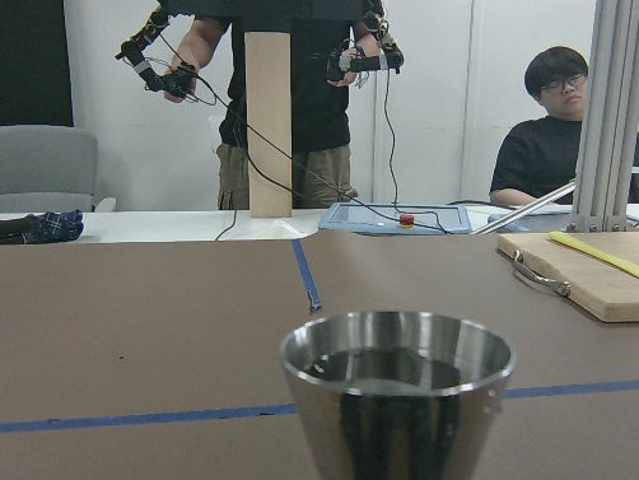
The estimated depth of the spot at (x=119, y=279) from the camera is 0.58 metres.
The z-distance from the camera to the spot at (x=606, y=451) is 0.31 metres.
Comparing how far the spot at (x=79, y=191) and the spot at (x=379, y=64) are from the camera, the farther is the spot at (x=79, y=191).
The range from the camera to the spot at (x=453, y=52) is 2.62 metres.
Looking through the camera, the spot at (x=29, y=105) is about 2.35 metres away.
